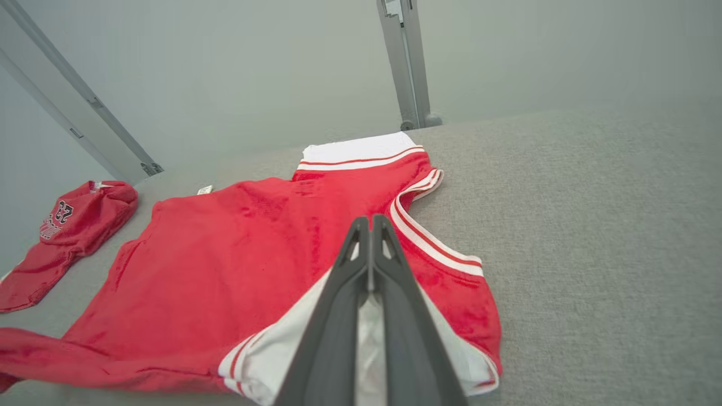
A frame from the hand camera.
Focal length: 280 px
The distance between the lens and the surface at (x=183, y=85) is 71cm.
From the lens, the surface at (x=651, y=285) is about 17cm away.
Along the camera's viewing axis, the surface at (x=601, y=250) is 20cm out.
